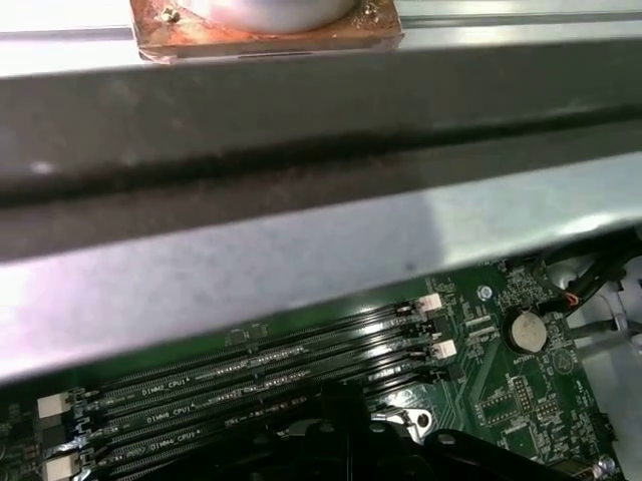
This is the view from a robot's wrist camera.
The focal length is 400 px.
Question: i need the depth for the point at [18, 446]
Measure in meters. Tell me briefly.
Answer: Looking through the camera, the point at [18, 446] is about 0.14 meters away.

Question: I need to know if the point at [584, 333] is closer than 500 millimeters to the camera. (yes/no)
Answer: yes

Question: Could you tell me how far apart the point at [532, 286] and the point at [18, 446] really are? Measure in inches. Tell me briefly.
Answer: A string stretched from the point at [532, 286] to the point at [18, 446] would measure 9 inches.

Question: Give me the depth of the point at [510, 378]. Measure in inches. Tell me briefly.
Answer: Along the camera's viewing axis, the point at [510, 378] is 8 inches out.

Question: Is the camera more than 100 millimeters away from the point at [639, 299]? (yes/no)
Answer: yes

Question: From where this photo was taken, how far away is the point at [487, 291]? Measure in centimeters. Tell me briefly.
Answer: The point at [487, 291] sits 20 centimeters from the camera.

